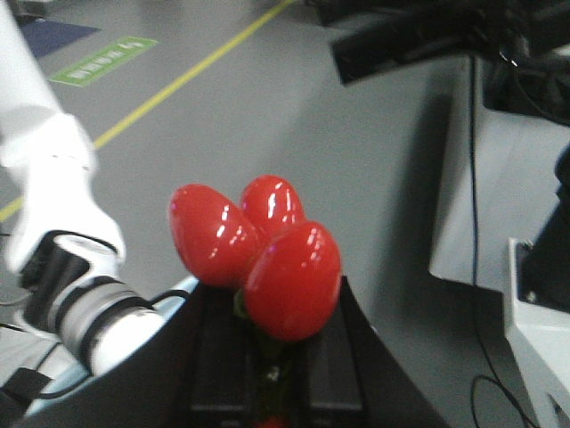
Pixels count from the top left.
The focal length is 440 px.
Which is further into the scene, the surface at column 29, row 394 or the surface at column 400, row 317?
surface at column 400, row 317

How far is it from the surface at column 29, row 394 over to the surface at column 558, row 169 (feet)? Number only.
2.6

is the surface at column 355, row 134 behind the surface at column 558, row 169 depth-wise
yes

